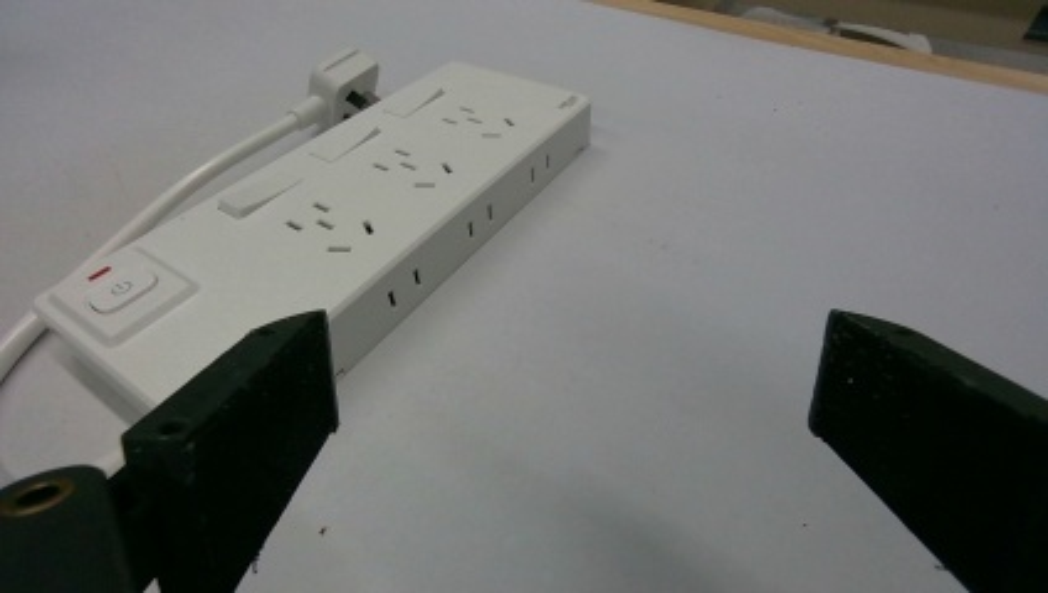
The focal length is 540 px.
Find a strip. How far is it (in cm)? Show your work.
Location: (359, 211)
Edges: (108, 376), (590, 109)
Span in the image = √((590 − 108)² + (376 − 109)²) = 551 px
True span ≈ 20.9 cm
Depth = focal length × true span ÷ span in the image = 540 × 20.9 ÷ 551 = 20.5 cm
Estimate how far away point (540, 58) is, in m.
0.344
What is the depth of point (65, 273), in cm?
20.9
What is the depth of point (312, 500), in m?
0.144
